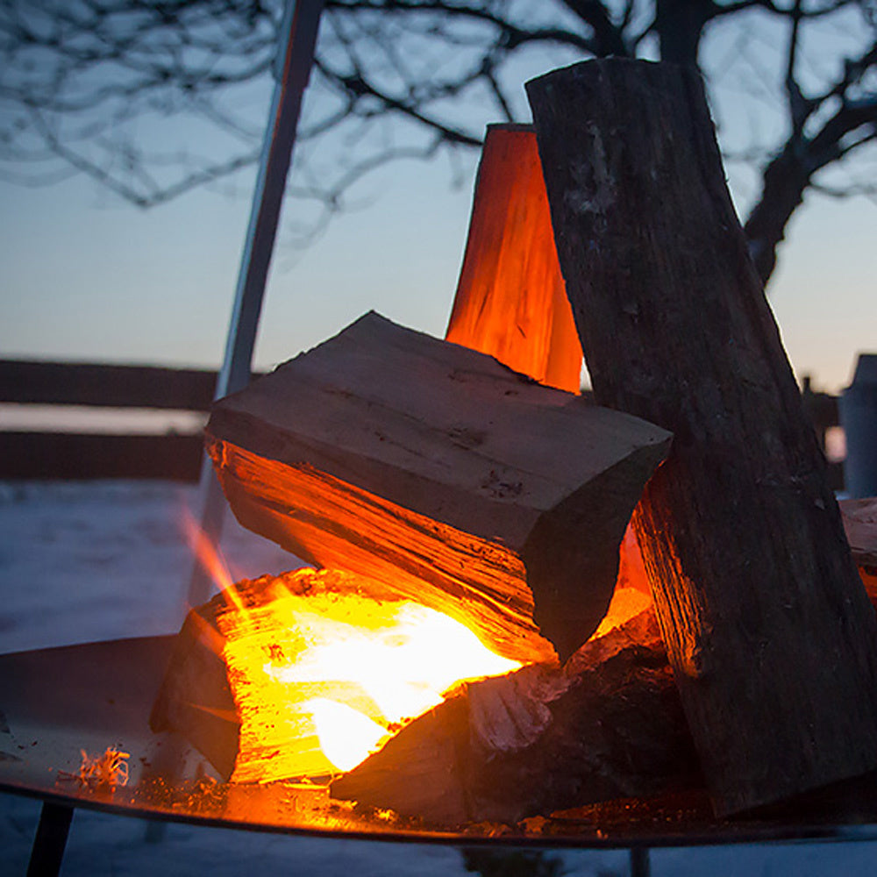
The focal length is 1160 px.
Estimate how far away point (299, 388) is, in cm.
67.8
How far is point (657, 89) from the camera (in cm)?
66.3
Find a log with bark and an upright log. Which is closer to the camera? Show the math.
Log with bark: at (438, 481), depth ≈ 60.1 cm
Upright log: at (516, 267), depth ≈ 81.0 cm
Comparison: 60.1 < 81.0
Answer: log with bark
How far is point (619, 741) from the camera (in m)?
0.607
